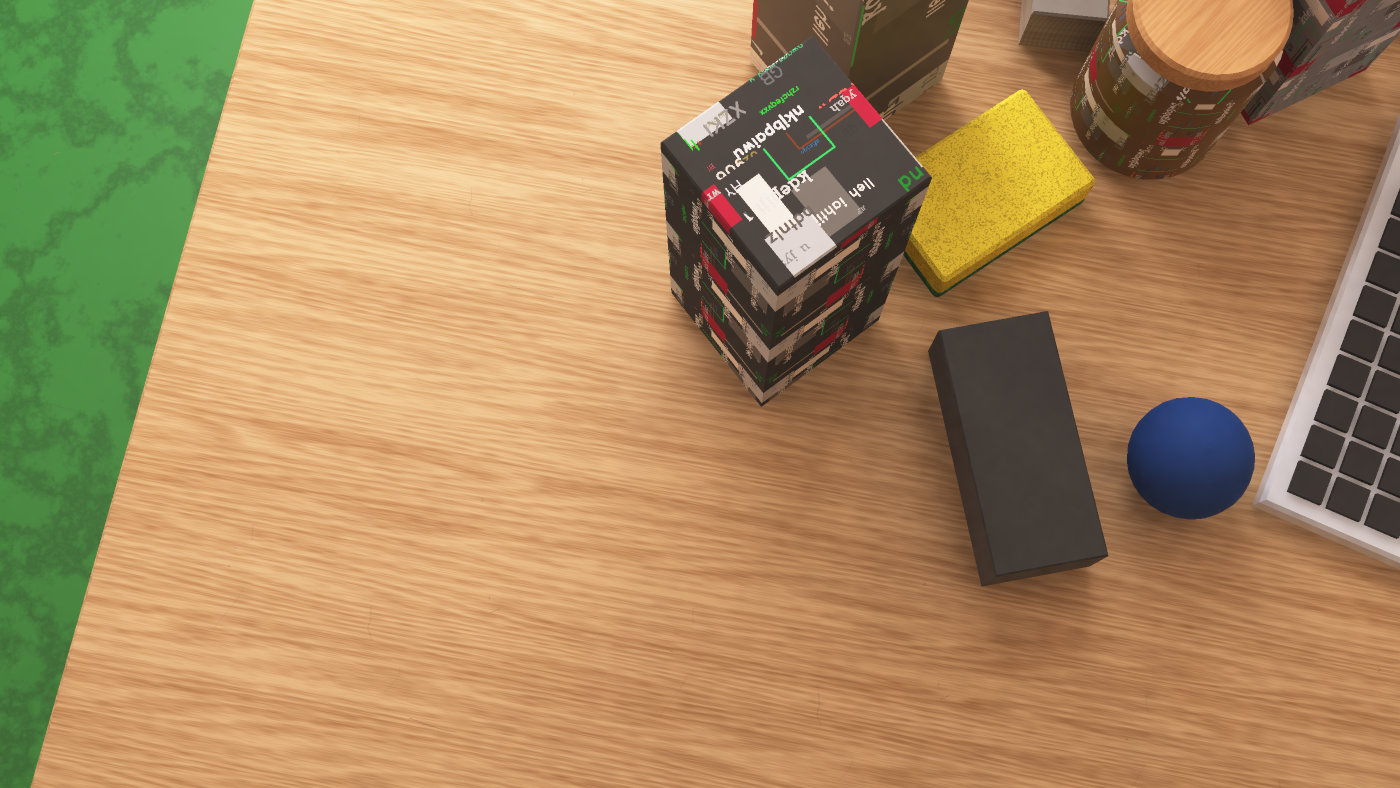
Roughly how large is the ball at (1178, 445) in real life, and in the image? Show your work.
Actual size ≈ 5.5 cm
Opposite edges: (1146, 414), (1235, 502)
Size in the image = √((1235 - 1146)² + (502 - 414)²) = 125 px
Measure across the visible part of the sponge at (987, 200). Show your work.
Actual size ≈ 6.3 cm
Opposite edges: (946, 137), (1017, 245)
Size in the image = √((1017 - 946)² + (245 - 137)²) = 129 px
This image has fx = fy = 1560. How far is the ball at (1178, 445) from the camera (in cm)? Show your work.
Distance from the camera = focal length × actual size / size in the image = 1560 × 5.5 / 125 = 68.6 cm
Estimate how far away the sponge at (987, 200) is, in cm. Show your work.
Distance from the camera = focal length × actual size / size in the image = 1560 × 6.3 / 129 = 76.2 cm
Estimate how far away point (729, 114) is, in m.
0.592
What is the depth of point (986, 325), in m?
0.730
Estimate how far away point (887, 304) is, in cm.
77.3
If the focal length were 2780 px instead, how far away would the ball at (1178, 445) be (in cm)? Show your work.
Distance from the camera = focal length × actual size / size in the image = 2780 × 5.5 / 125 = 122.3 cm
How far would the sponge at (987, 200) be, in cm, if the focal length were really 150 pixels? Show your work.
Distance from the camera = focal length × actual size / size in the image = 150 × 6.3 / 129 = 7.3 cm
